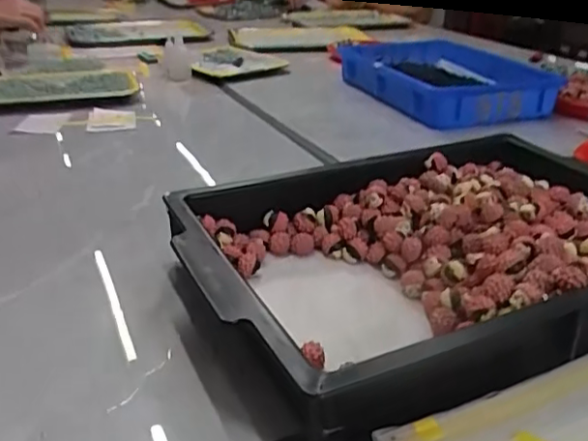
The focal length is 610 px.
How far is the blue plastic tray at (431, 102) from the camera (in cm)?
107.6
